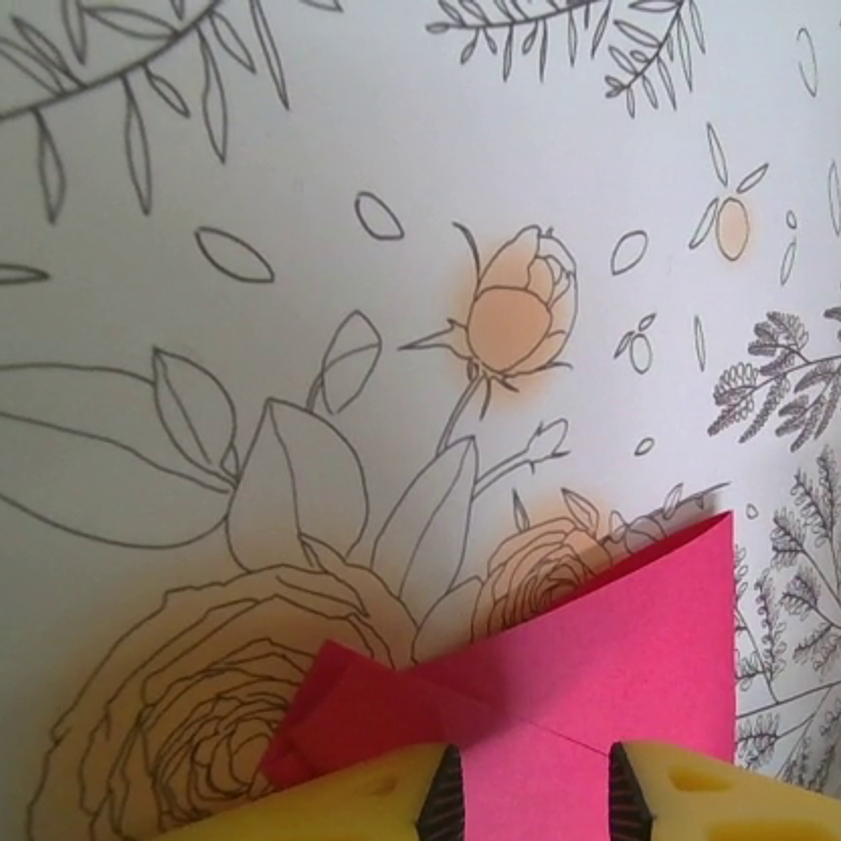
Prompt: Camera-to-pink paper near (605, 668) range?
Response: 11.3 centimetres

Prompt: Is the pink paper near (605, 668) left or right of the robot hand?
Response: right

